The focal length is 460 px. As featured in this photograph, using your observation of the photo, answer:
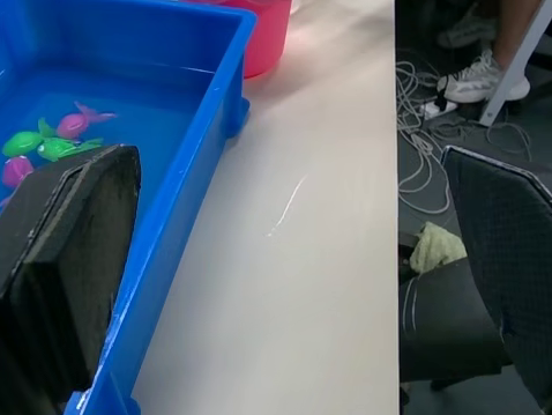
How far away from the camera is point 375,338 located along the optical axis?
257 millimetres

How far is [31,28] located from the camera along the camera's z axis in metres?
0.331

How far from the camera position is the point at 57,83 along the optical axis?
35.2 cm

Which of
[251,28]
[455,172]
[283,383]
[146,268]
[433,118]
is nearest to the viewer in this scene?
[455,172]

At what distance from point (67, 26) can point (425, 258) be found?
85.3 cm

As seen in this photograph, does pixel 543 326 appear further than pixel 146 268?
No

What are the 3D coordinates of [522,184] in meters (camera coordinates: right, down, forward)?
(0.039, -0.004, 0.074)

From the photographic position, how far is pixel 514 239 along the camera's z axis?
0.076 m

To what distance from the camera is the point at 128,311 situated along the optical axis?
0.169 metres

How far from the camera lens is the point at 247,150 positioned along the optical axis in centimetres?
33.9

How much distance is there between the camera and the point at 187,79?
35.0 cm

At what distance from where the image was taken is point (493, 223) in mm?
82

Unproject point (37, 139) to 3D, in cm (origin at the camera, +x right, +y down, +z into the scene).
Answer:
(-16.1, -4.6, 29.8)

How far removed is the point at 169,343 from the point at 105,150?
7.08 inches

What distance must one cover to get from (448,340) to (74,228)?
0.381m

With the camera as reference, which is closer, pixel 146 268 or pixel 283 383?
pixel 146 268

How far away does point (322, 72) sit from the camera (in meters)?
0.416

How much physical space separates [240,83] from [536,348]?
262mm

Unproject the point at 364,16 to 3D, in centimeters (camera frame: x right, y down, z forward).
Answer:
(9.5, -20.7, 48.5)

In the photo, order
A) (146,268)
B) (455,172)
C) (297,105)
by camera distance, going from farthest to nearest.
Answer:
(297,105), (146,268), (455,172)

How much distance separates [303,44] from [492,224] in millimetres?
395

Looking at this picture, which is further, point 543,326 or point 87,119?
point 87,119
